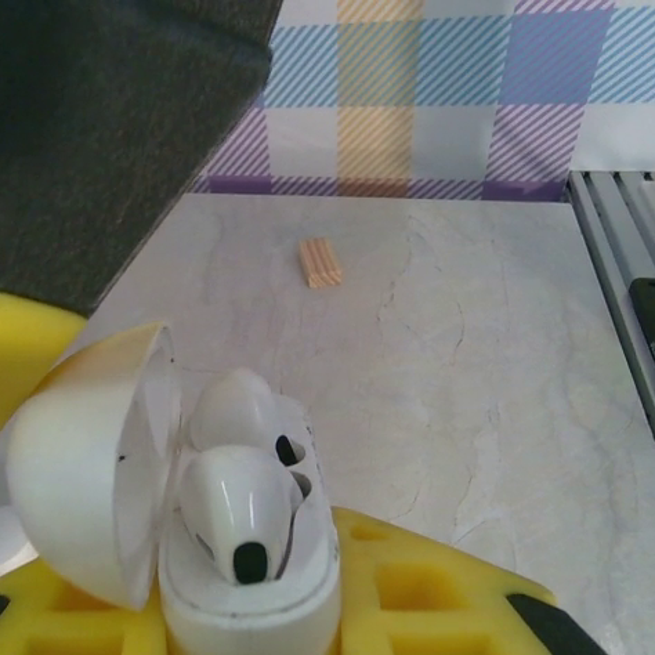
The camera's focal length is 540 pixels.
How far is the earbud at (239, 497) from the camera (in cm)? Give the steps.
Actual size ≈ 1.3 cm
Endpoints: (219, 571), (253, 448)
Size in pixels = sqrt((253 - 219)^2 + (571 - 448)^2) = 128 px
Distance from the camera = focal length * actual size / size in pixels = 540 * 1.3 / 128 = 5.5 cm
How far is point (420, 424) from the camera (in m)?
0.372
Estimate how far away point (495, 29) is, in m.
0.547
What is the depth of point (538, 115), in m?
0.587
